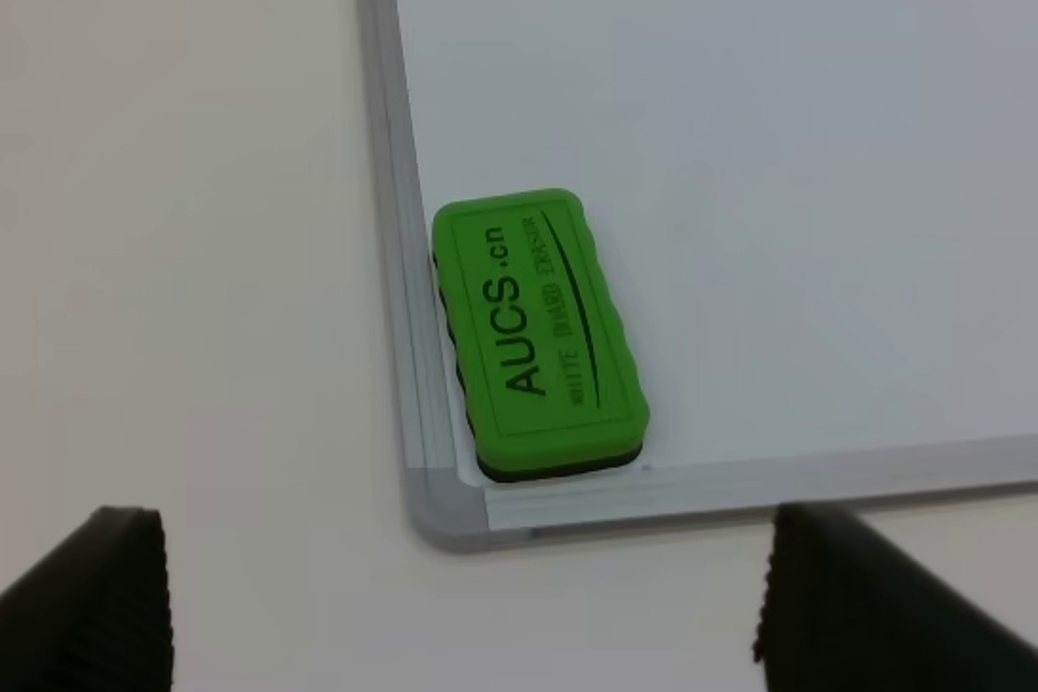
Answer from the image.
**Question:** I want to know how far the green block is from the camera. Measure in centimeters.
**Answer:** around 38.6 cm

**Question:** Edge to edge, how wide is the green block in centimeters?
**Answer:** around 5.8 cm

